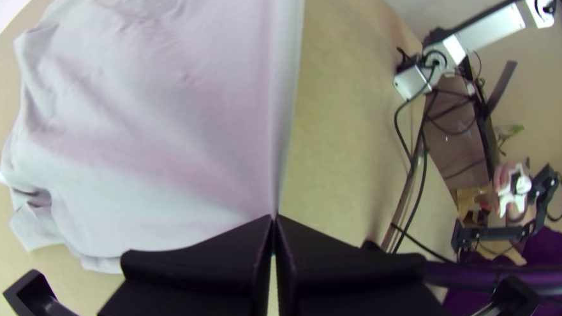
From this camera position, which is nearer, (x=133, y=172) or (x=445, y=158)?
(x=133, y=172)

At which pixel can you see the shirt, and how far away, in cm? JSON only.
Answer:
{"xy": [174, 114], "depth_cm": 19.8}

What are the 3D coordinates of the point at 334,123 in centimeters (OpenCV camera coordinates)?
(7.0, -4.6, 28.2)

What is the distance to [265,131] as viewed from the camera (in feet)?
0.778

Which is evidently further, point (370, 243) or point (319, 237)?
point (370, 243)

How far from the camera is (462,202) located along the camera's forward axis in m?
1.121

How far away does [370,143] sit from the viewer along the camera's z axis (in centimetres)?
30.6

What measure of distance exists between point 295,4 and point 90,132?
340 millimetres

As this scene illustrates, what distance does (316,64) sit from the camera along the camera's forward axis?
0.287 meters

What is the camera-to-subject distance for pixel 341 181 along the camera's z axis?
27.2 centimetres

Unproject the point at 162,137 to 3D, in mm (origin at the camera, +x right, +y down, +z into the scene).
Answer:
(-113, -20, 190)

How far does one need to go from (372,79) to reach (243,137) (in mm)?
252

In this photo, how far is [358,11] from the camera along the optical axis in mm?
374

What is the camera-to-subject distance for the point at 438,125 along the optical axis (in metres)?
0.635

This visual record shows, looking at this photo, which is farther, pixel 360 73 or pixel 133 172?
pixel 360 73

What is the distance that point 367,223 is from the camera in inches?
11.13

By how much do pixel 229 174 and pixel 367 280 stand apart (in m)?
0.188

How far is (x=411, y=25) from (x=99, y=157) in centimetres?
207.8
